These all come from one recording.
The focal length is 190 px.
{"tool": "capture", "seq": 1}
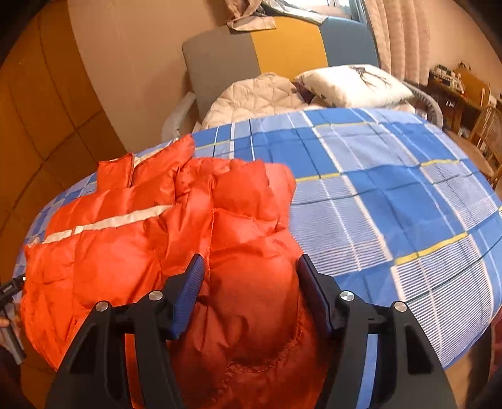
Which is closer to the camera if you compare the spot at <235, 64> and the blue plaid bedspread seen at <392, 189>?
The blue plaid bedspread seen at <392, 189>

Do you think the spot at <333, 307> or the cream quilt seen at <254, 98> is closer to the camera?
The spot at <333, 307>

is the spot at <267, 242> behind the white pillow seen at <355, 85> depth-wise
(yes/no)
No

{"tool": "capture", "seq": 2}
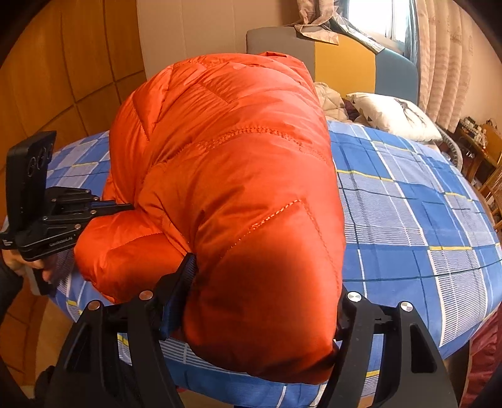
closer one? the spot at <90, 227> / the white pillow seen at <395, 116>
The spot at <90, 227>

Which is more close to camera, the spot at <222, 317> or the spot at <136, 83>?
The spot at <222, 317>

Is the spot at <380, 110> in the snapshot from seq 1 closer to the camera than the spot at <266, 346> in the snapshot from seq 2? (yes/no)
No

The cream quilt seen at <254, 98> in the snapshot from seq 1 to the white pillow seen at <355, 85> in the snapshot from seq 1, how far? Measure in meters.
0.438 metres

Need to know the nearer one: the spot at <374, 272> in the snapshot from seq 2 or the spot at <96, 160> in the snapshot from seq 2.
The spot at <374, 272> in the snapshot from seq 2

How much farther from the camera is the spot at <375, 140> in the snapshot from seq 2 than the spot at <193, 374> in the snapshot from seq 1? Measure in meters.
0.325 metres

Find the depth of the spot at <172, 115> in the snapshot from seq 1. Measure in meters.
0.694 metres

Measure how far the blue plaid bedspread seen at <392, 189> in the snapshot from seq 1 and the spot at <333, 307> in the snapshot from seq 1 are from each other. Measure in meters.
0.249 metres

